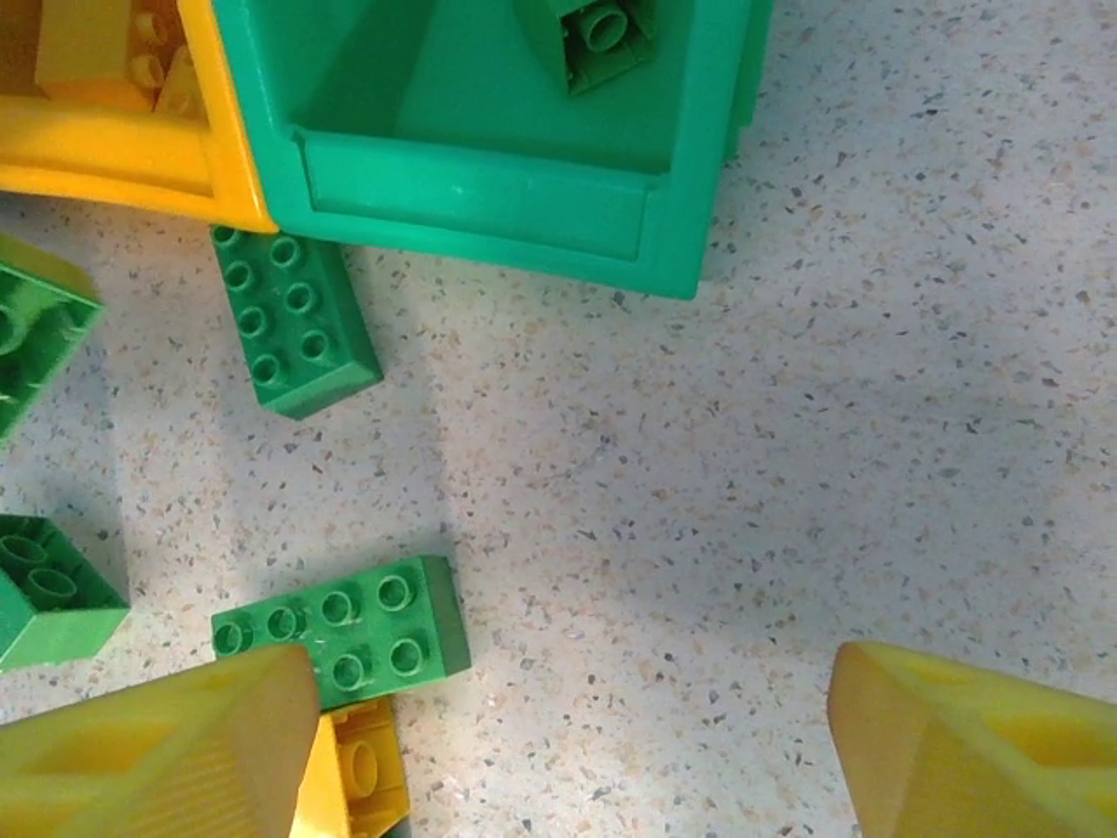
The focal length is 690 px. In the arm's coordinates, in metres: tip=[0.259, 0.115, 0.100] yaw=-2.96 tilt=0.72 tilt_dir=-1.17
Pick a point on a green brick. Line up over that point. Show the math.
Green brick: at (381, 632)
Spot straight below the gripper: (637, 638)
Offset right in the picture: about -0.064 m
Offset up in the picture: about 0.003 m
Picture right, in the arm's axes = (cos(yaw), sin(yaw)) = (cos(-2.96), sin(-2.96)) = (-0.984, -0.181)
Picture up, in the arm's axes = (-sin(yaw), cos(yaw)) = (0.181, -0.984)
Move = offset right * picture right + offset up * picture up = -0.064 * (-0.984, -0.181) + 0.003 * (0.181, -0.984) = (0.064, 0.009) m
New position = tip + move = (0.259, 0.115) + (0.064, 0.009) = (0.323, 0.124) m
Length of the move = sqrt(0.064^2 + 0.009^2) = 0.065 m
Lined up already (within 0.02 m)? 0.065 >= 0.02, so no
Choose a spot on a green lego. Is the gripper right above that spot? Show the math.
Green lego: at (304, 336)
Spot straight below the gripper: (637, 638)
Offset right in the picture: about -0.087 m
Offset up in the picture: about 0.083 m
Picture right, in the arm's axes = (cos(yaw), sin(yaw)) = (cos(-2.96), sin(-2.96)) = (-0.984, -0.181)
Picture up, in the arm's axes = (-sin(yaw), cos(yaw)) = (0.181, -0.984)
Move = offset right * picture right + offset up * picture up = -0.087 * (-0.984, -0.181) + 0.083 * (0.181, -0.984) = (0.101, -0.066) m
New position = tip + move = (0.259, 0.115) + (0.101, -0.066) = (0.360, 0.049) m
Length of the move = sqrt(0.101^2 + (-0.066)^2) = 0.121 m
Lined up (within 0.02 m)? 0.121 >= 0.02, so no
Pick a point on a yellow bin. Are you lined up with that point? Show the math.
Yellow bin: at (177, 157)
Spot straight below the gripper: (637, 638)
Offset right in the picture: about -0.120 m
Offset up in the picture: about 0.133 m
Picture right, in the arm's axes = (cos(yaw), sin(yaw)) = (cos(-2.96), sin(-2.96)) = (-0.984, -0.181)
Picture up, in the arm's axes = (-sin(yaw), cos(yaw)) = (0.181, -0.984)
Move = offset right * picture right + offset up * picture up = -0.120 * (-0.984, -0.181) + 0.133 * (0.181, -0.984) = (0.142, -0.109) m
New position = tip + move = (0.259, 0.115) + (0.142, -0.109) = (0.401, 0.006) m
Length of the move = sqrt(0.142^2 + (-0.109)^2) = 0.179 m
Lined up (within 0.02 m)? 0.179 >= 0.02, so no
